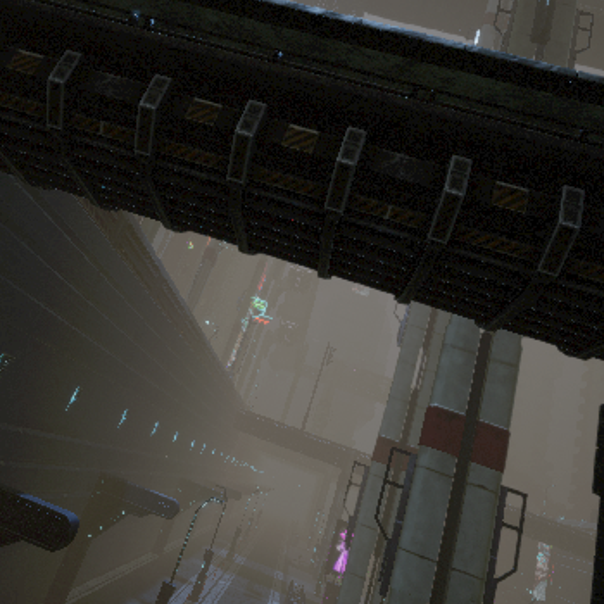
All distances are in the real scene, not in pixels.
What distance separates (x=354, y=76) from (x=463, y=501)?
472 inches

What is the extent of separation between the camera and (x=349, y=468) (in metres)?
59.3

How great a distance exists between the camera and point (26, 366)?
1586cm

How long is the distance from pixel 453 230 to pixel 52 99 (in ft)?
18.1

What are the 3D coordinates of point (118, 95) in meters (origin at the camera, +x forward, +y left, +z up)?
(6.97, 2.46, 2.77)

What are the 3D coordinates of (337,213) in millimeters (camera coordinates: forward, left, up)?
(6945, -439, 1166)

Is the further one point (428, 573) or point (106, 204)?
point (428, 573)

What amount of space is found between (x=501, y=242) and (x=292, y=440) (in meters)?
54.8

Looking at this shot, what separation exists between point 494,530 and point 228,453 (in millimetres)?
53415

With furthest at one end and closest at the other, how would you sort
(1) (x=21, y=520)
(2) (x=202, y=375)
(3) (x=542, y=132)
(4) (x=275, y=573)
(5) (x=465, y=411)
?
1. (4) (x=275, y=573)
2. (2) (x=202, y=375)
3. (5) (x=465, y=411)
4. (1) (x=21, y=520)
5. (3) (x=542, y=132)

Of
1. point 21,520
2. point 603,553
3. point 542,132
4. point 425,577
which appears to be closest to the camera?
point 542,132

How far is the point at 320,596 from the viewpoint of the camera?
161 feet

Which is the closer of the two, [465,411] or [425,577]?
[425,577]

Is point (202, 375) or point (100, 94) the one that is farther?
point (202, 375)

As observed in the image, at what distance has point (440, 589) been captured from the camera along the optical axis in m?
14.6

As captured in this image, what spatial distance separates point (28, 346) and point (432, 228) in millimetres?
12923

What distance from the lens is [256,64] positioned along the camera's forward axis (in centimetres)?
684

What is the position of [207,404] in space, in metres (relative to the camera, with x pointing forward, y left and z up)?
(43.36, 7.23, -7.43)

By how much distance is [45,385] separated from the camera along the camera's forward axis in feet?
57.0

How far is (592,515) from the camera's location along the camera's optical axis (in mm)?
69962

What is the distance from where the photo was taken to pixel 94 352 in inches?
767

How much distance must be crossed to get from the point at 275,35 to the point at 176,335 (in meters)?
23.3

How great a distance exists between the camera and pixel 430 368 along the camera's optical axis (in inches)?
1062
